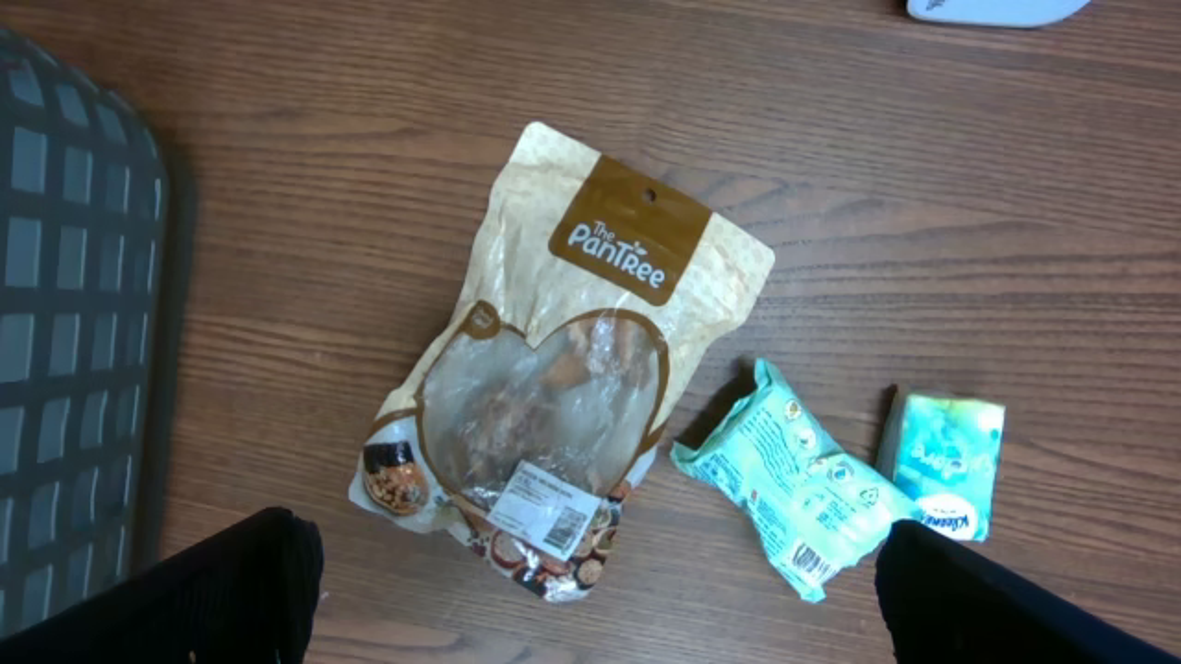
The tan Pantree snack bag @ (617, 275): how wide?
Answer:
0.130 m
